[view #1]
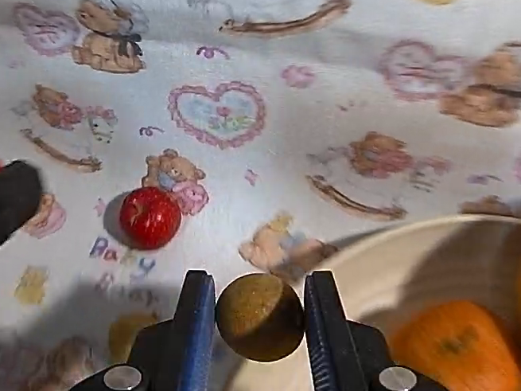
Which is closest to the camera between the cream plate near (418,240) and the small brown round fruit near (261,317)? Between the cream plate near (418,240) and the small brown round fruit near (261,317), the one that comes first in depth is the small brown round fruit.
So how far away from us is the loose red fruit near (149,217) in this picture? The estimated depth of the loose red fruit near (149,217) from the camera is 190 mm.
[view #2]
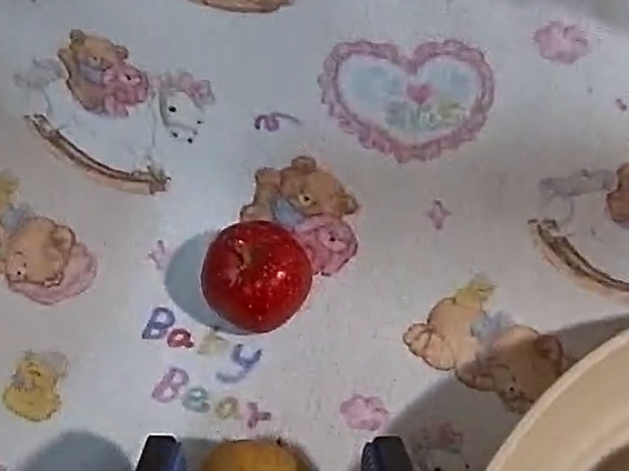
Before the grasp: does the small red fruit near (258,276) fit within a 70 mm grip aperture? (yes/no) Yes
